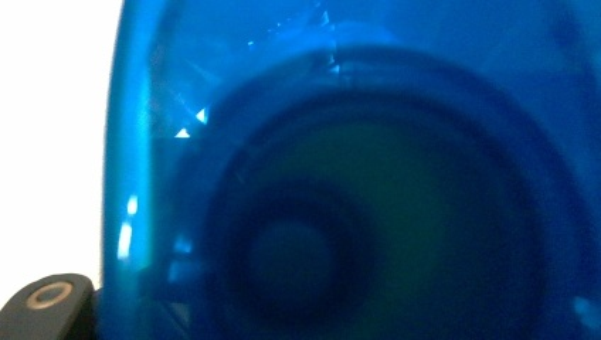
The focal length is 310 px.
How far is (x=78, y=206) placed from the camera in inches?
7.47

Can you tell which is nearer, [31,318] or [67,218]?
[31,318]

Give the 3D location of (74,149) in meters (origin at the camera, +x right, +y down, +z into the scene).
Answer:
(-0.142, -0.013, 0.192)

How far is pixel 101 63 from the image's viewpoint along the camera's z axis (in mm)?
194

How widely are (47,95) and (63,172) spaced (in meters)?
0.051

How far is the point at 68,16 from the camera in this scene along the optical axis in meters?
0.197

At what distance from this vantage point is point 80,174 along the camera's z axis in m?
0.191

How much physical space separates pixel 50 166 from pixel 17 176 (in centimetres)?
2.2

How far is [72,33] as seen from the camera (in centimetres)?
19.6

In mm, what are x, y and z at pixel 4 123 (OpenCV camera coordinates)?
(-190, -30, 196)

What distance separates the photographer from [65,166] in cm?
19.2

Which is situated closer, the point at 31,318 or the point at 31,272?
the point at 31,318

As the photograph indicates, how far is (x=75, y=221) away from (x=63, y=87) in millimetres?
86

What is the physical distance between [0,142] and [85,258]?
0.094 metres

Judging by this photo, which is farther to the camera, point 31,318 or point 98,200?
point 98,200

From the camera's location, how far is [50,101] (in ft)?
0.639

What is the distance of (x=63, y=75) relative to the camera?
195 mm
